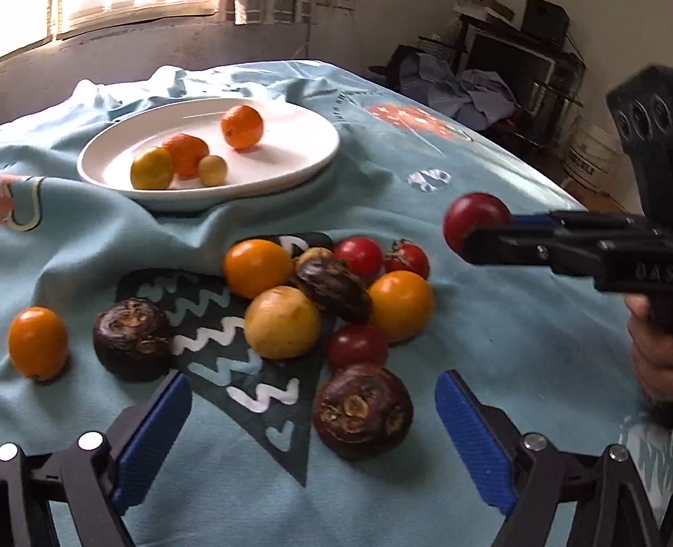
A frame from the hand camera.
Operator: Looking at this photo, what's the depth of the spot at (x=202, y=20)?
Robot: 0.797 m, roughly.
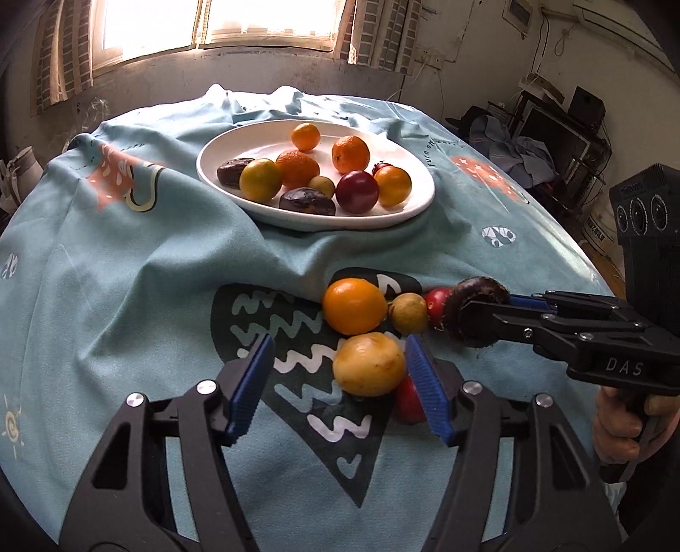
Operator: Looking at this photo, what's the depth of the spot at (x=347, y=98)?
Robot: 0.570 m, roughly.
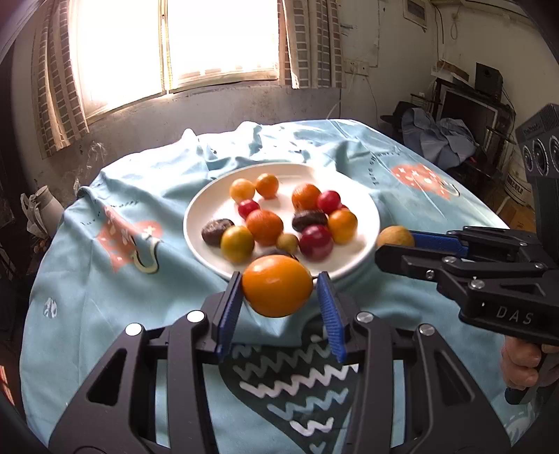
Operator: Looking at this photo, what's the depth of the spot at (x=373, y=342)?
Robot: 0.060 m, roughly.
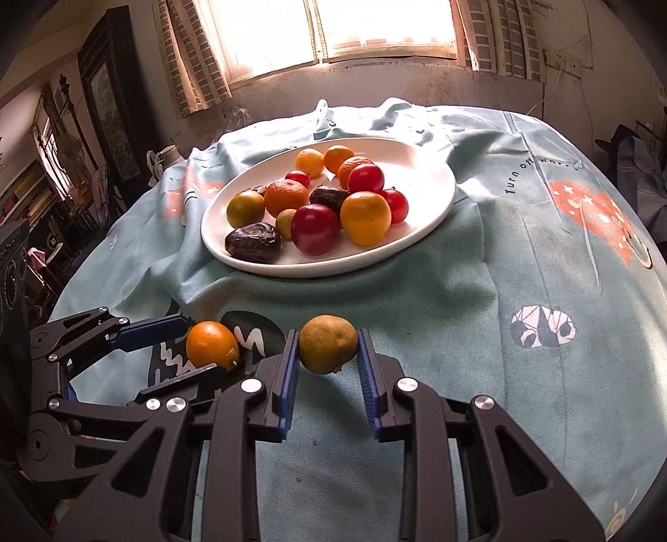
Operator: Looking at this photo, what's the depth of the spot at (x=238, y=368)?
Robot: 0.156 m, roughly.
